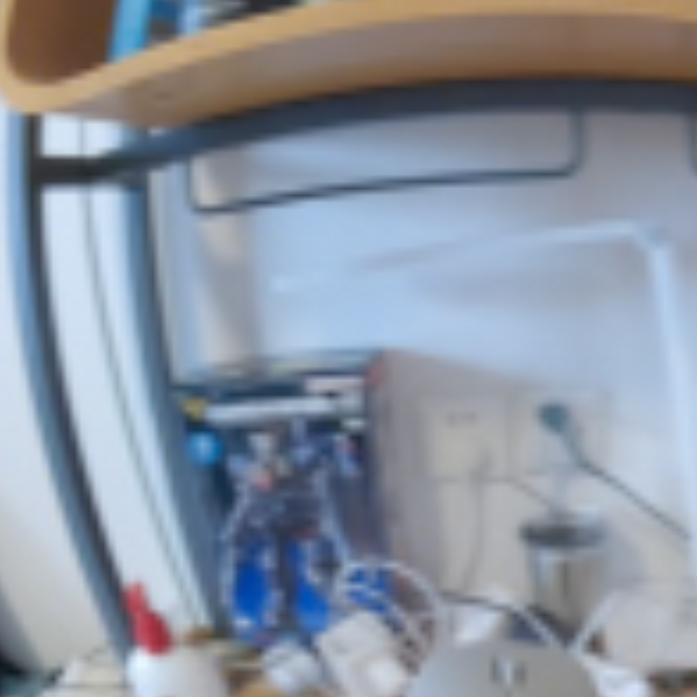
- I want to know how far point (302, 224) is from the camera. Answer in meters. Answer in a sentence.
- Seen from the camera, point (302, 224) lies at a depth of 0.601 meters.
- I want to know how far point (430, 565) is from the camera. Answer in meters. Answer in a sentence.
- Seen from the camera, point (430, 565) lies at a depth of 0.630 meters.
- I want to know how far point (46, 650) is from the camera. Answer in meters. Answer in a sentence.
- Seen from the camera, point (46, 650) lies at a depth of 0.826 meters.
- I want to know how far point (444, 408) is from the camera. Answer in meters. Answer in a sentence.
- Seen from the camera, point (444, 408) lies at a depth of 0.599 meters.
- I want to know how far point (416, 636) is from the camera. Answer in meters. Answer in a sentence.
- Seen from the camera, point (416, 636) lies at a depth of 0.539 meters.
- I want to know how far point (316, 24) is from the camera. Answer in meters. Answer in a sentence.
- Seen from the camera, point (316, 24) lies at a depth of 0.291 meters.
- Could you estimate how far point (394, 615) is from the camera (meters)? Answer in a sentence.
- In camera coordinates, point (394, 615) has a depth of 0.567 meters.
